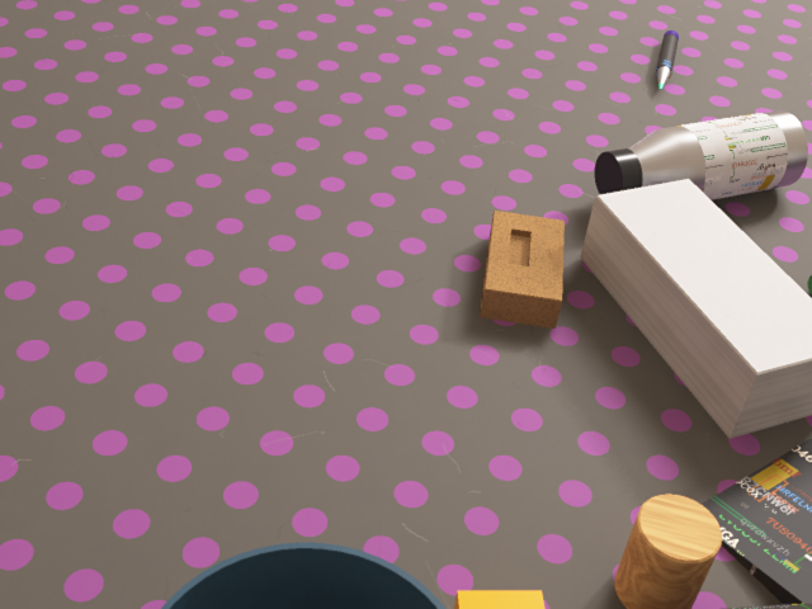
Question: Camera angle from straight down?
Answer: roughly 49 degrees

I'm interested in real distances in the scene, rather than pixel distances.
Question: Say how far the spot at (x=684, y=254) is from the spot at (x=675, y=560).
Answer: roughly 18.4 cm

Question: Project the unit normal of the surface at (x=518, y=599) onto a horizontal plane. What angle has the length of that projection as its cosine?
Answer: roughly 90 degrees

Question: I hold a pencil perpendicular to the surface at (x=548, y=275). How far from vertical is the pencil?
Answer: roughly 0 degrees

